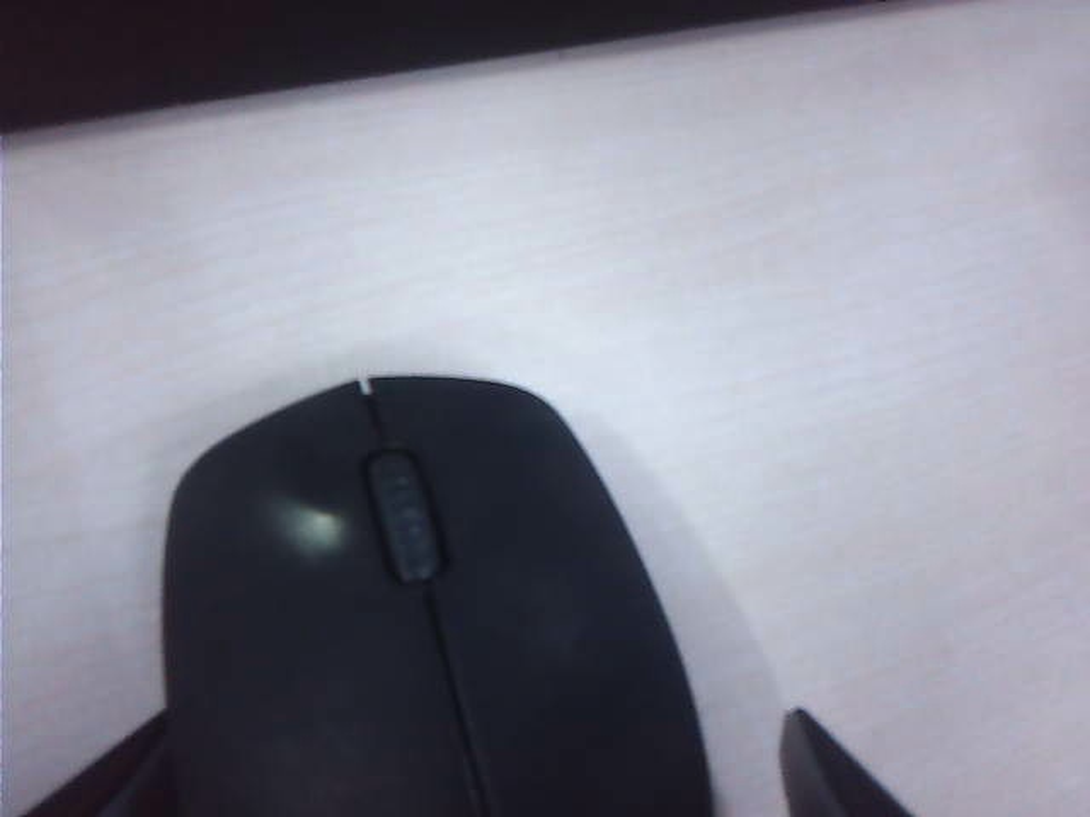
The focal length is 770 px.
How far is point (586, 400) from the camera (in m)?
0.139
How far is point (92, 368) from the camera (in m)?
0.121
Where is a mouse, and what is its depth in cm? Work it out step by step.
Position in the image: (428, 632)
Endpoints: (164, 596), (656, 596)
Span in the image = 656 - 164 = 492 px
Actual span: about 6.3 cm
Distance from the camera = focal length * actual span / span in the image = 770 * 6.3 / 492 = 9.9 cm
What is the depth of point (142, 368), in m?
0.123
